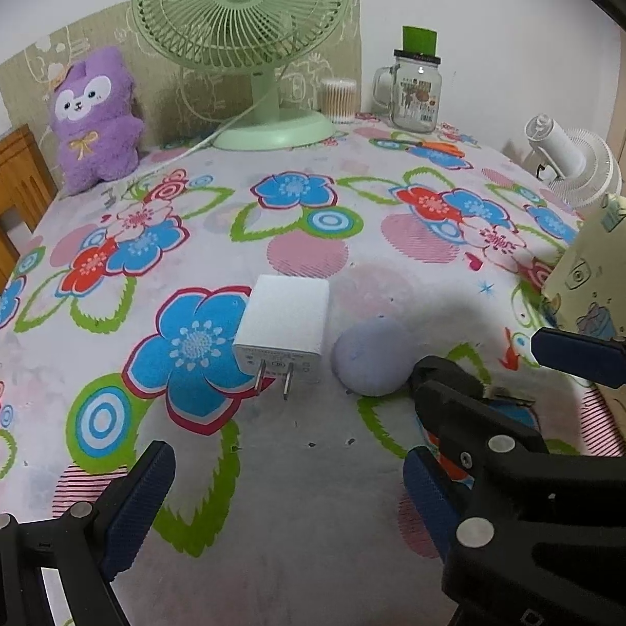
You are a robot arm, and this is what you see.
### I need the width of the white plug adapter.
0.037 m or so.

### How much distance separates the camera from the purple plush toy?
It's roughly 0.264 m from the lens.

